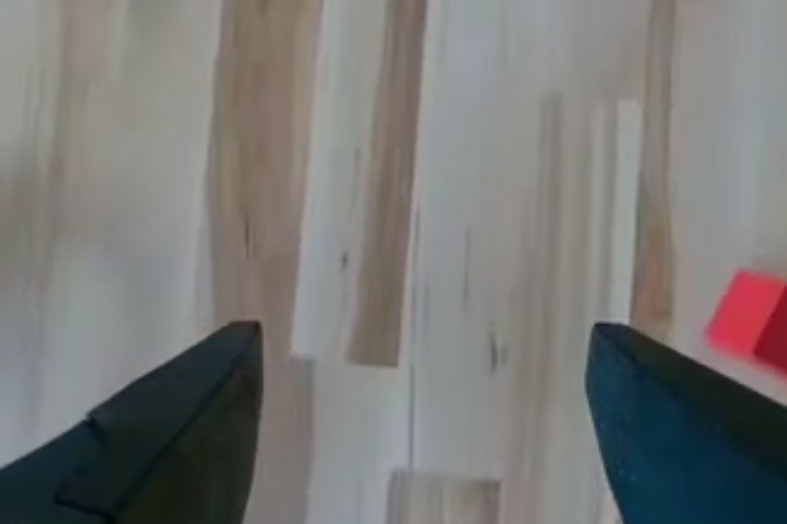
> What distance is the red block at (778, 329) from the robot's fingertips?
Roughly 22 centimetres
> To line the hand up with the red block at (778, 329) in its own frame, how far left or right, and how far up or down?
Right 14 centimetres, then down 7 centimetres
